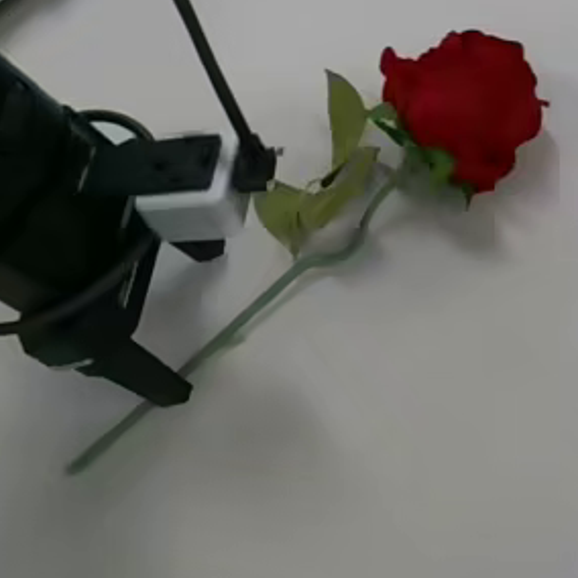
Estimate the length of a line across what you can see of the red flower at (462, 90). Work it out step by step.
Real size ~ 6.9 cm
Edge pixels: (412, 159), (500, 39)
Size in the image = sqrt((500 - 412)**2 + (159 - 39)**2) = 149 px
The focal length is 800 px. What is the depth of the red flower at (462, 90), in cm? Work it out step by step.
Depth = focal length * real size / size in the image = 800 * 6.9 / 149 = 37.0 cm
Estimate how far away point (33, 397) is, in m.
0.464
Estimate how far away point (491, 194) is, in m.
0.411
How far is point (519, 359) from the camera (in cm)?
36.3
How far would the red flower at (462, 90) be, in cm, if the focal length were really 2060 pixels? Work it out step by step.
Depth = focal length * real size / size in the image = 2060 * 6.9 / 149 = 95.4 cm
